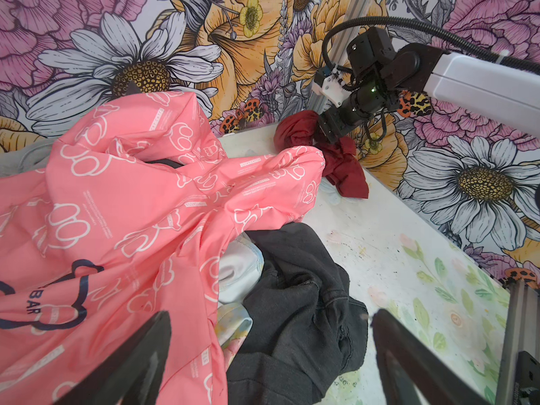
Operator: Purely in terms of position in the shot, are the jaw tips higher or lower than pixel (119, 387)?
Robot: higher
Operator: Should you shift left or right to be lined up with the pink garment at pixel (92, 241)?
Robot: left
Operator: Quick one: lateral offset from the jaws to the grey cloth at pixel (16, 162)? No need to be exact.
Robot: left by 351mm
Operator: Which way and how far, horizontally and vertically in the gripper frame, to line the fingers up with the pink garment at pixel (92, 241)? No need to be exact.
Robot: left by 163mm, down by 41mm
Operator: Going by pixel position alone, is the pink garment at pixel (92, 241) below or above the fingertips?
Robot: above
